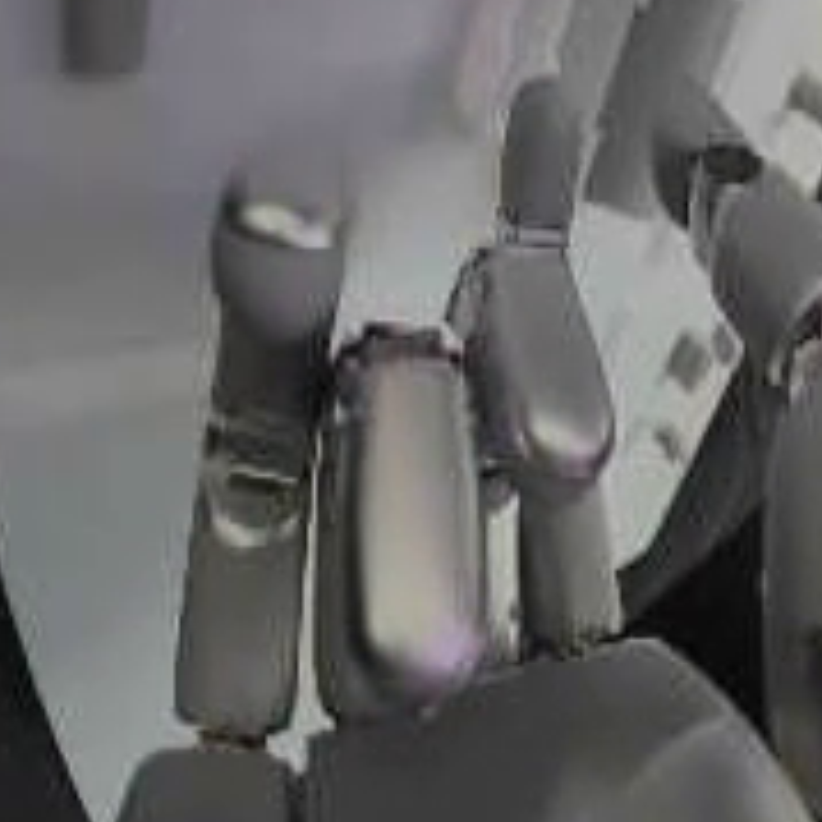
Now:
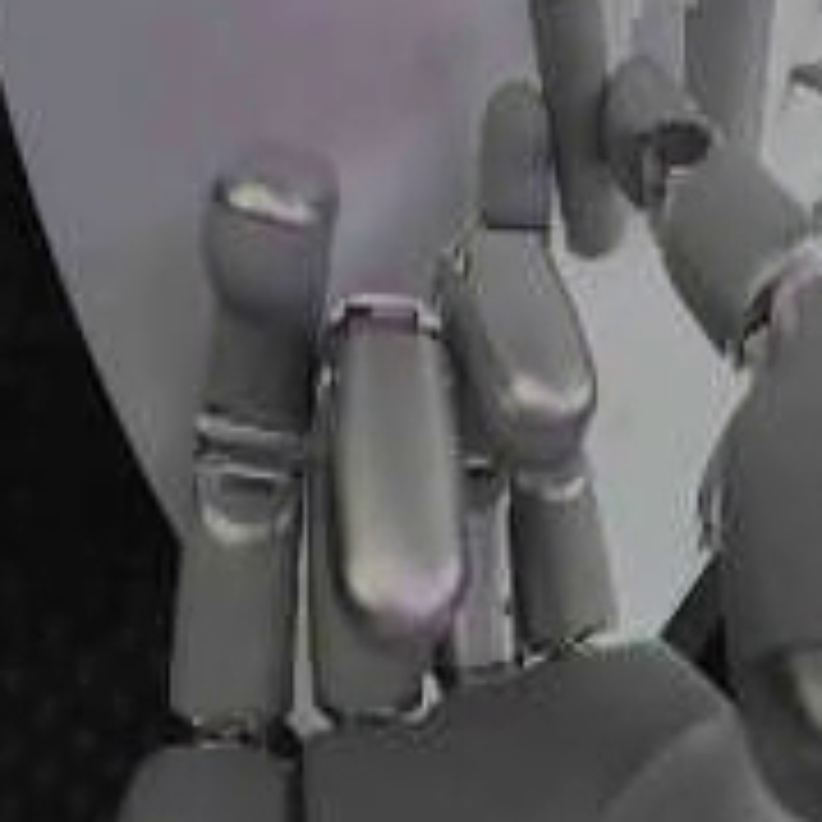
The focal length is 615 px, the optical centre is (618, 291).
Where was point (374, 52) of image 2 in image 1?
out of view
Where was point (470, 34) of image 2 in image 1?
out of view
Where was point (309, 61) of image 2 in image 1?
out of view
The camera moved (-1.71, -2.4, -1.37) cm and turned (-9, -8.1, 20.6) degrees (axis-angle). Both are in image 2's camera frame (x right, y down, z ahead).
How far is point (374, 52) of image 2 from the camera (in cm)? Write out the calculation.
Match in image 1: out of view, so can't triangulate
Depth by eye ≈ 10.9 cm
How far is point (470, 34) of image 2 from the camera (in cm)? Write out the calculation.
Match in image 1: out of view, so can't triangulate
Depth by eye ≈ 12.6 cm
